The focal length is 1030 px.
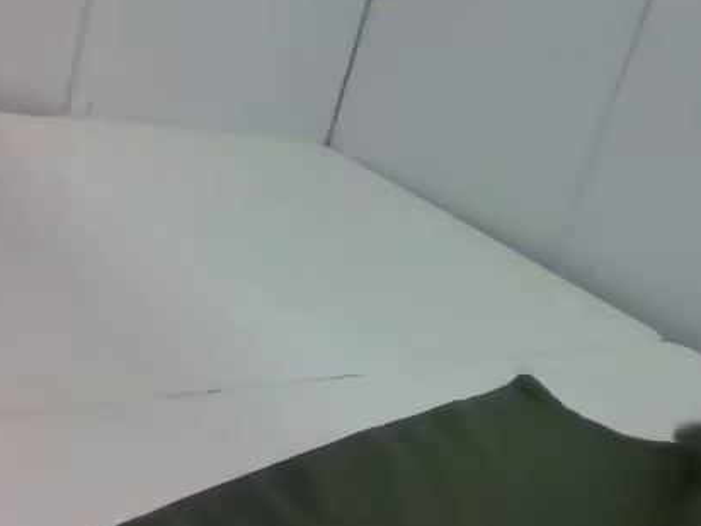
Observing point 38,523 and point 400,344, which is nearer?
point 38,523

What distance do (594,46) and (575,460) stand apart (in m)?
0.620

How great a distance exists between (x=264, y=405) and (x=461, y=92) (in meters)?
0.737

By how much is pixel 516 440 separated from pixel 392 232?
0.456m

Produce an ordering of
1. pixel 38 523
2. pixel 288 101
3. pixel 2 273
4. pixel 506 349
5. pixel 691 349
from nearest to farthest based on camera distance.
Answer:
1. pixel 38 523
2. pixel 2 273
3. pixel 506 349
4. pixel 691 349
5. pixel 288 101

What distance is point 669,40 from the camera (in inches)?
43.84

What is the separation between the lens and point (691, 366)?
101.2cm

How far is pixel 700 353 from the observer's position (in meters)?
1.096

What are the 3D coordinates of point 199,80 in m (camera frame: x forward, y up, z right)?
(1.275, 0.224, -0.184)

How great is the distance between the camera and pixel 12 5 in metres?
1.090

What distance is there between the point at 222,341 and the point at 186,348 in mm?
33

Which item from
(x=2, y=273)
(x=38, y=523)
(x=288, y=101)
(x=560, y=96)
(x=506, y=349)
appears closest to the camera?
(x=38, y=523)

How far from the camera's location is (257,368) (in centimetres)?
71.1

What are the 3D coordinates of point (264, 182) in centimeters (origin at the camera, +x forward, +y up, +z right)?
(116.6, 9.0, -9.7)

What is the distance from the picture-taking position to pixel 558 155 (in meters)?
1.213

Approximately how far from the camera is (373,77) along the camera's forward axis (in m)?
1.396

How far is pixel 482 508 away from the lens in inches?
23.93

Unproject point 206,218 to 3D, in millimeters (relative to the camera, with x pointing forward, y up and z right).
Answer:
(988, 42, -136)

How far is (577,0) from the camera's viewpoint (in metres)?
1.189

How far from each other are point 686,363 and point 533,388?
288 millimetres

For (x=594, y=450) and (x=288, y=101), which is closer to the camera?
(x=594, y=450)

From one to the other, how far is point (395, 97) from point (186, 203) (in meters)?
0.452

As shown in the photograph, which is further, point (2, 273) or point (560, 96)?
point (560, 96)
